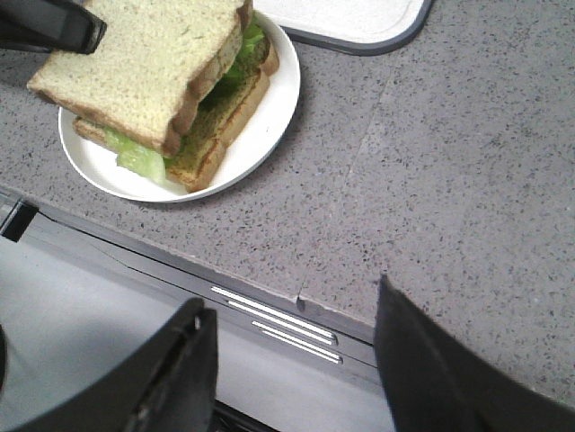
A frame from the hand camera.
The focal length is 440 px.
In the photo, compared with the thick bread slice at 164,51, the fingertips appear lower.
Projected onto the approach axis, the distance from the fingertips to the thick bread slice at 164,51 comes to 20.0 centimeters.
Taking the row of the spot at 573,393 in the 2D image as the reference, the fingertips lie above it.
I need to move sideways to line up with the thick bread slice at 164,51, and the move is 8.1 centimeters to the left.
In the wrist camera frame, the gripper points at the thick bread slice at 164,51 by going up.
